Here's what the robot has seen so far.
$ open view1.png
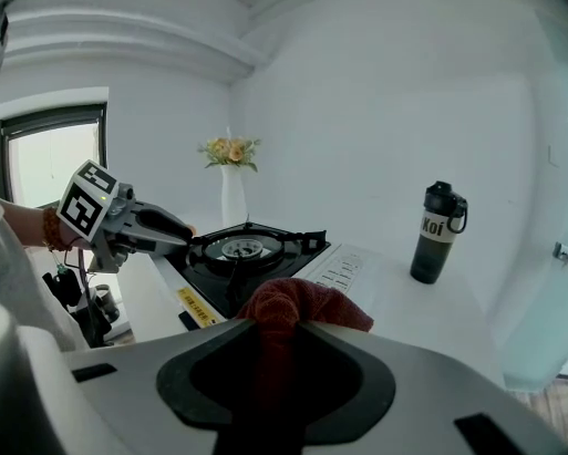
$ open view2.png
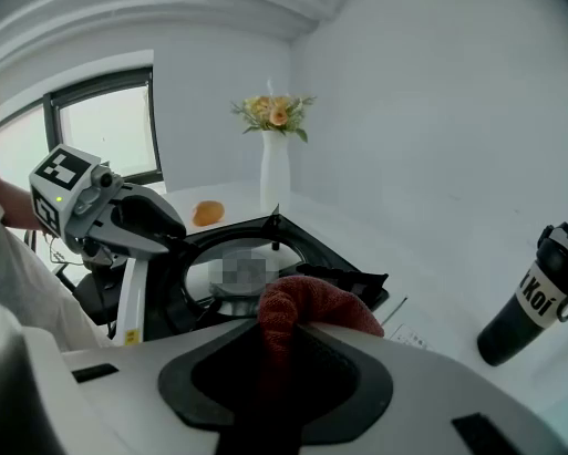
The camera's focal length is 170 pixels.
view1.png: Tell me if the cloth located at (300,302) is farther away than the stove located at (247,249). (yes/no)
no
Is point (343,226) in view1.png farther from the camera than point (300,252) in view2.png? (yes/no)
yes
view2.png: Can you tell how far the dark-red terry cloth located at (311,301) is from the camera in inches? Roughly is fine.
around 4 inches
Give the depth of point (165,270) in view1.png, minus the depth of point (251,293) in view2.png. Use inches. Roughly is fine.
2 inches
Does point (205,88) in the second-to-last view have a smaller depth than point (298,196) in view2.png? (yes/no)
no
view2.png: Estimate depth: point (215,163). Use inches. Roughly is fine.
around 47 inches
